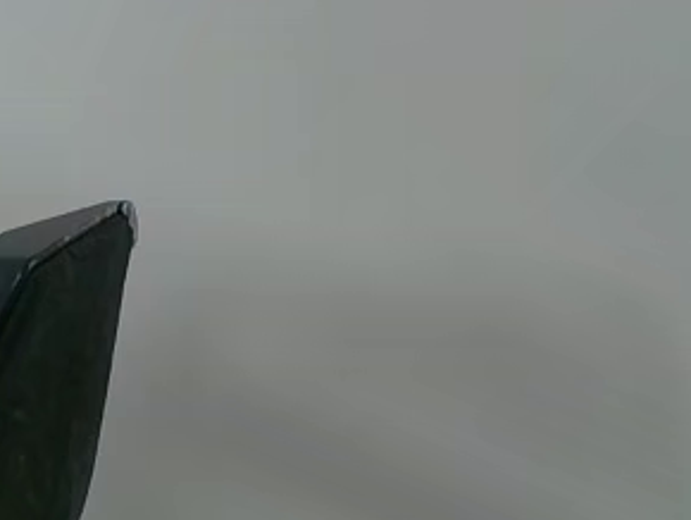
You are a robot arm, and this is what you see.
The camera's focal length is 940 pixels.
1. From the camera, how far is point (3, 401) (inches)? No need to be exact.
3 in
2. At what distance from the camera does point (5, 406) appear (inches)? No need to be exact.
3 in
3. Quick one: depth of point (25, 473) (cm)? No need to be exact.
7 cm
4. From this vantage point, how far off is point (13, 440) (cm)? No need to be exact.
7 cm
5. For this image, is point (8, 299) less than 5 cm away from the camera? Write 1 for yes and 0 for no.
0
